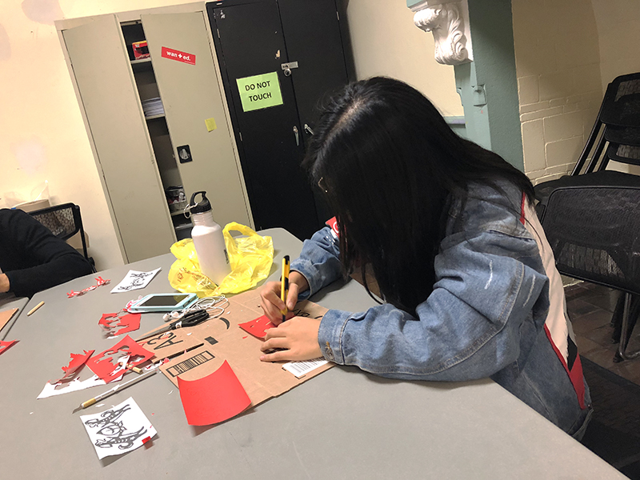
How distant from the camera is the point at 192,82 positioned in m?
3.09

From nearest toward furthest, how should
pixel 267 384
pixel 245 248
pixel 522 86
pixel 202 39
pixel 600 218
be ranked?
pixel 267 384
pixel 600 218
pixel 245 248
pixel 522 86
pixel 202 39

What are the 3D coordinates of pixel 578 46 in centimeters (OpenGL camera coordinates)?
(114, 85, -203)

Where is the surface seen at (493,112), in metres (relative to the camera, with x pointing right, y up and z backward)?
(0.74, 0.55, -1.99)

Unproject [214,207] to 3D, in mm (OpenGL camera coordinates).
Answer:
(-748, 230, -3287)

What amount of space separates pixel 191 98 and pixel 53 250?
1.71 m

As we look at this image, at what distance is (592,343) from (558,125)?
0.96 metres

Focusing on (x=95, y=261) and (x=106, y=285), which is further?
(x=95, y=261)

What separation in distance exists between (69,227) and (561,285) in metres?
2.82

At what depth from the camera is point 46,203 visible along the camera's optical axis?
317 centimetres

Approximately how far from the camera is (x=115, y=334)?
1.04m

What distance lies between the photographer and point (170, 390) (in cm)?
77

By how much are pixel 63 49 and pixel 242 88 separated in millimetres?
1131

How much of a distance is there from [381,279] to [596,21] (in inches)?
76.0

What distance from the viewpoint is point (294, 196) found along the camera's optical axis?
3398 mm

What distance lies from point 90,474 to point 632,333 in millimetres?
1948

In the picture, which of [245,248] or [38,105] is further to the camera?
[38,105]

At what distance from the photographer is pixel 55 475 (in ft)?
2.07

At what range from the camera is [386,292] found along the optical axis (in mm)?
823

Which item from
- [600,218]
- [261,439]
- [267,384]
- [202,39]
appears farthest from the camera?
[202,39]

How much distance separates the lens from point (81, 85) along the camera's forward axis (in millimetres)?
2992

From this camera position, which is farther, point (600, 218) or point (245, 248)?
point (245, 248)

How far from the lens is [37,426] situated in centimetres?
76
